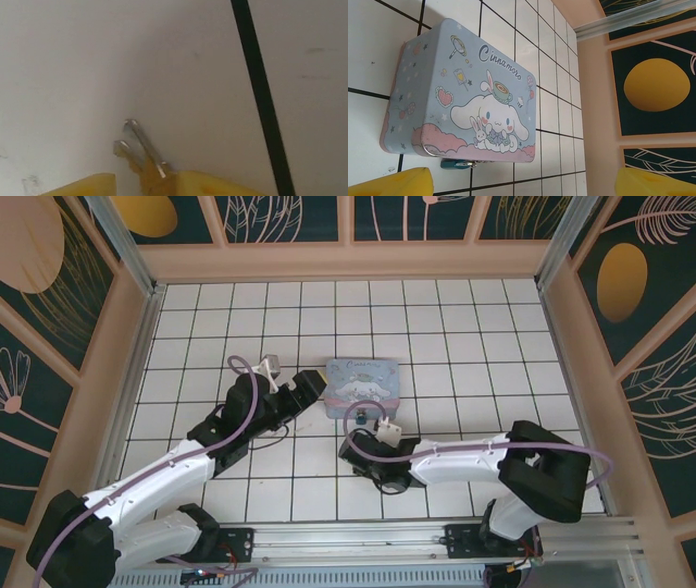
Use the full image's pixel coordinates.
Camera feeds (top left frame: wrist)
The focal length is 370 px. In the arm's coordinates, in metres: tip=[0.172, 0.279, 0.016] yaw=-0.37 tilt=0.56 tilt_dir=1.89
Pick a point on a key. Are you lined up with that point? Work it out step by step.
Key: at (141, 154)
Where the gripper would land: (157, 180)
Error right in the picture ≈ -0.005 m
Error up in the picture ≈ 0.007 m
Picture right, in the arm's axes = (cos(yaw), sin(yaw)) = (cos(-0.37), sin(-0.37)) = (0.932, -0.362)
Picture up, in the arm's axes = (-sin(yaw), cos(yaw)) = (0.362, 0.932)
Move = error right * picture right + error up * picture up = -0.005 * (0.932, -0.362) + 0.007 * (0.362, 0.932) = (-0.002, 0.008) m
Target = tip + move = (0.172, 0.279) + (-0.002, 0.008) = (0.170, 0.287) m
Length of the move = sqrt((-0.002)^2 + 0.008^2) = 0.008 m
Lined up (within 0.02 m)? 0.008 < 0.02, so yes
